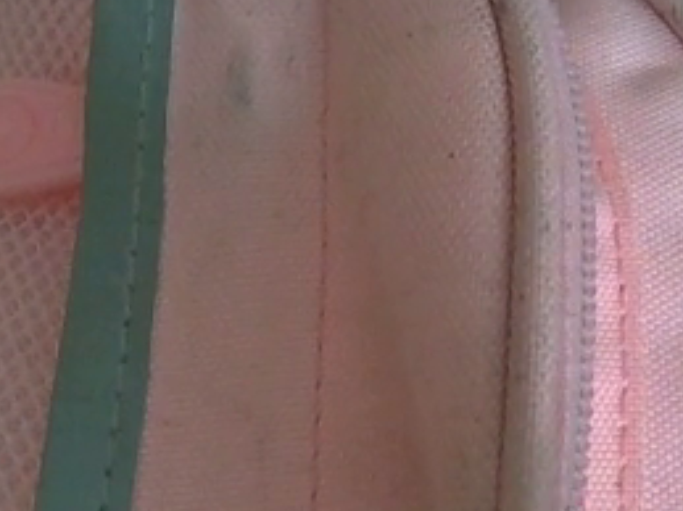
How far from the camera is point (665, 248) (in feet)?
0.371

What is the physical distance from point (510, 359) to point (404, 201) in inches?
0.89

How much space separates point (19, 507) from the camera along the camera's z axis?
0.352ft

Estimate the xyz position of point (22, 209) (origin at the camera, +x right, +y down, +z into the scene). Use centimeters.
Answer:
(-3.3, -0.5, 11.7)

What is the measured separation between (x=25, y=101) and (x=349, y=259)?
0.131 ft

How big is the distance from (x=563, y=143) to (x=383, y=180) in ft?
0.066

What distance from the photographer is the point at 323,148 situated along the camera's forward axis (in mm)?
112

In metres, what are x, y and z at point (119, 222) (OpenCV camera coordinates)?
(-0.023, -0.003, 0.114)

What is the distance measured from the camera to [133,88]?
117mm

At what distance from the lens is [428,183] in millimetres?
99

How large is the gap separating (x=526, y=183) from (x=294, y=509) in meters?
0.040

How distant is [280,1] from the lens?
0.382ft

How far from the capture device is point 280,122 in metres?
0.114

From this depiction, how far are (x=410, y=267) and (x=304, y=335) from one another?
1.5 centimetres

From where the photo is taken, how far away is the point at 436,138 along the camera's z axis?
0.100 meters

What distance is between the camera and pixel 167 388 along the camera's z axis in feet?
0.357

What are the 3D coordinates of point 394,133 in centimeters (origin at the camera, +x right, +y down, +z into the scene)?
(0.5, -1.2, 10.4)

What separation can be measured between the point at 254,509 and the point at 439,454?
22 mm
